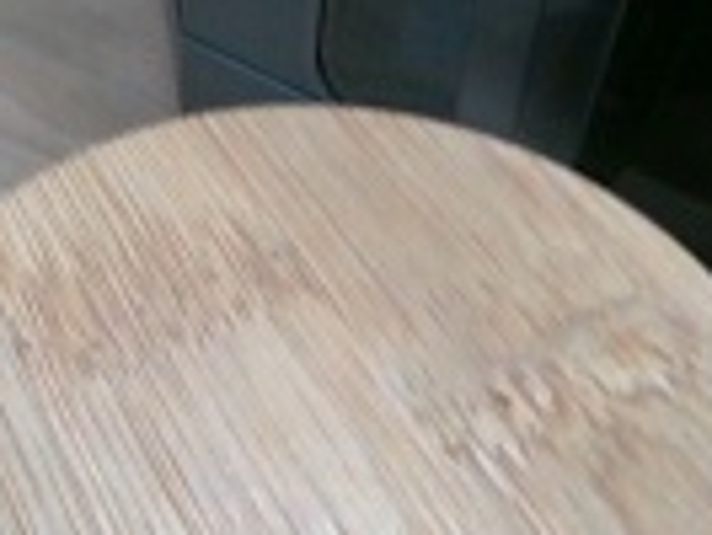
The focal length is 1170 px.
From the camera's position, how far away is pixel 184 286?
0.080m

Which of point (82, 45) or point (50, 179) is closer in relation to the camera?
point (50, 179)

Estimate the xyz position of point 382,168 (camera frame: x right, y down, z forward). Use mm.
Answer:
(2, -8, 90)

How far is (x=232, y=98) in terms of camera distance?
0.606 feet

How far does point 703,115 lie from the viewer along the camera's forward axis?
5.51 inches

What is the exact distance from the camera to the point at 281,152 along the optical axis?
9.0 cm

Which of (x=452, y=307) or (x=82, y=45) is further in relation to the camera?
(x=82, y=45)

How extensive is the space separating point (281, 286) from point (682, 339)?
0.027 metres

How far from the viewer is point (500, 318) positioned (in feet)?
0.265

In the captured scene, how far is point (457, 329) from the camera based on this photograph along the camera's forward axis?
3.15 inches

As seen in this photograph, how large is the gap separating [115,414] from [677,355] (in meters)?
0.037

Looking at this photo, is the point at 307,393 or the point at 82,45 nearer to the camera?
the point at 307,393

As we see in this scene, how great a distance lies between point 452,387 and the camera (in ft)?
0.251

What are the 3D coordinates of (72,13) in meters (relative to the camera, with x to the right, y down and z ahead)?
(-0.058, -0.052, 0.232)

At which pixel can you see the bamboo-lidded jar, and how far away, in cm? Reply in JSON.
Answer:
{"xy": [334, 500], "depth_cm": 7.0}

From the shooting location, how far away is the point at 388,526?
69mm
